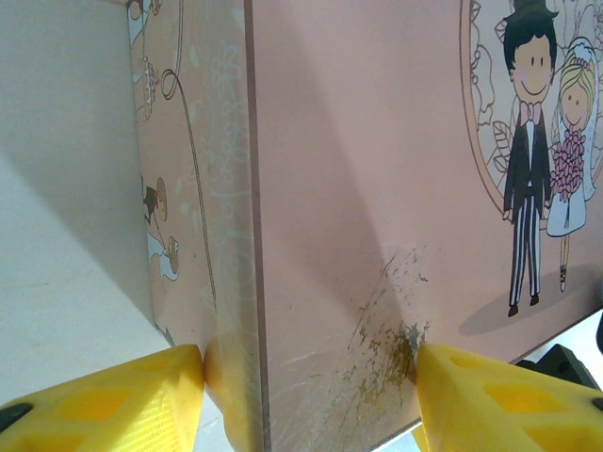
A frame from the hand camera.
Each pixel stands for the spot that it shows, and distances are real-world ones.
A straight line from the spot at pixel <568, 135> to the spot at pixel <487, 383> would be 106 mm long.
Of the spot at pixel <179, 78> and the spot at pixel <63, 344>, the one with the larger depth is the spot at pixel <63, 344>.
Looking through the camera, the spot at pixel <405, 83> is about 80 mm away.
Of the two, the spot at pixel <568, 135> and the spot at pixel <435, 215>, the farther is the spot at pixel <568, 135>.
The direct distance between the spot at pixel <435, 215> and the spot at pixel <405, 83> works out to 32 mm.
